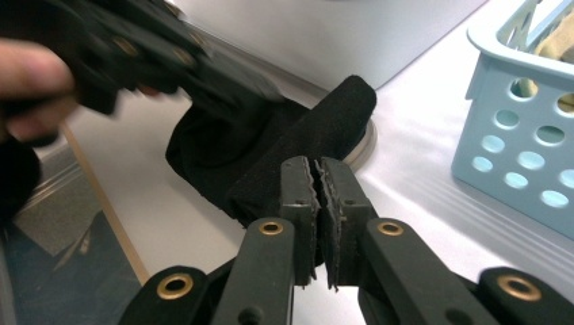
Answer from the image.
From the viewpoint of this photo, point (x=165, y=102) is twenty-six centimetres away.
Between point (x=400, y=76) and point (x=253, y=98), the lens is nearest to point (x=253, y=98).
Compared with point (x=349, y=35), point (x=289, y=41) is farther from the lens by four centimetres.
Looking through the camera, point (x=358, y=69) is about twenty centimetres away.
Looking through the camera, point (x=329, y=110) is about eleven centimetres away.
